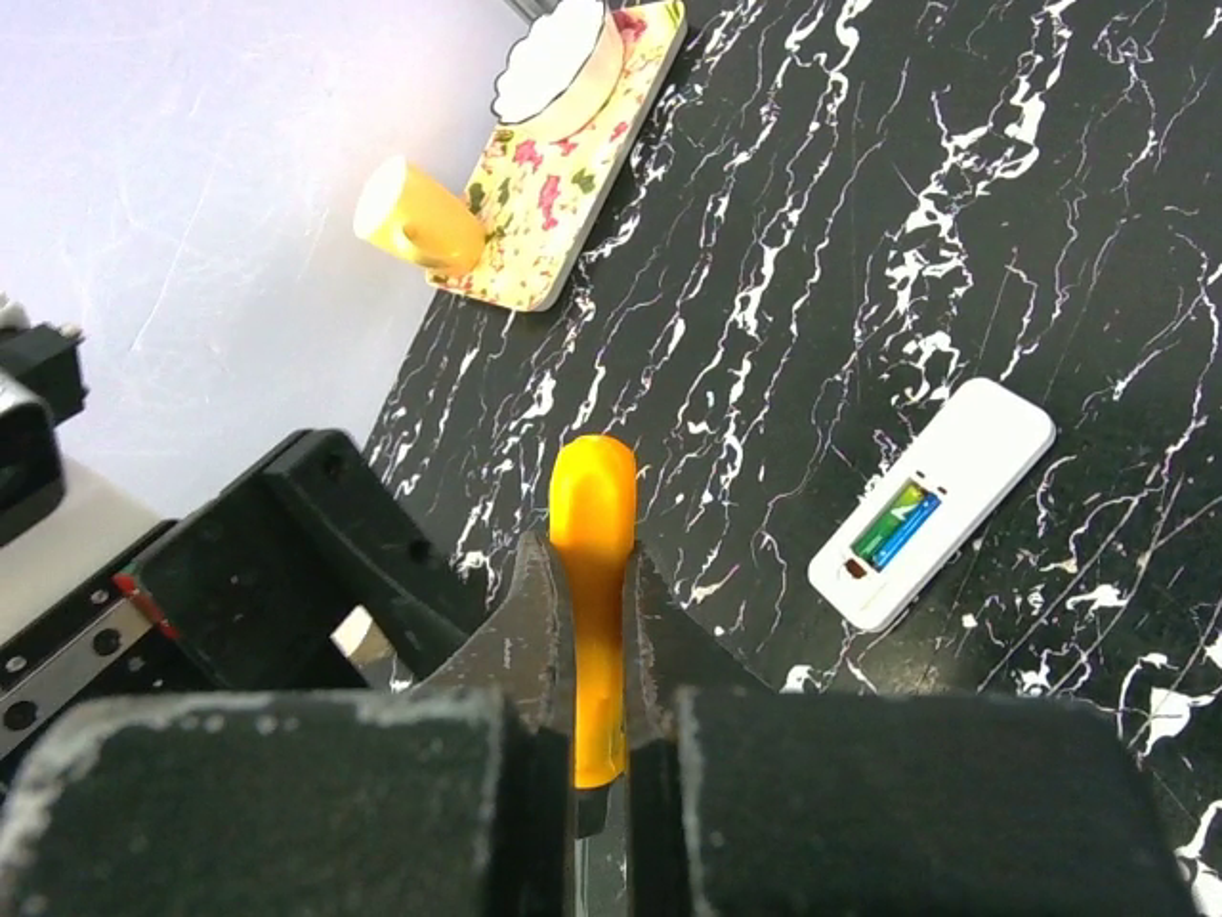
- Actual length of the white remote seen at x=986, y=438, please. Report lengths in metres. Answer in JSON.
- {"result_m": 0.130}
- How wide is the white remote seen at x=986, y=438, so I know how far to open the claw? Report lengths in metres. Answer in JSON.
- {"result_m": 0.049}
- How much distance lies between the white remote seen at x=986, y=438 and the green-and-blue battery seen at x=919, y=516, point to point? Report lengths in metres. Answer in JSON.
- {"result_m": 0.047}
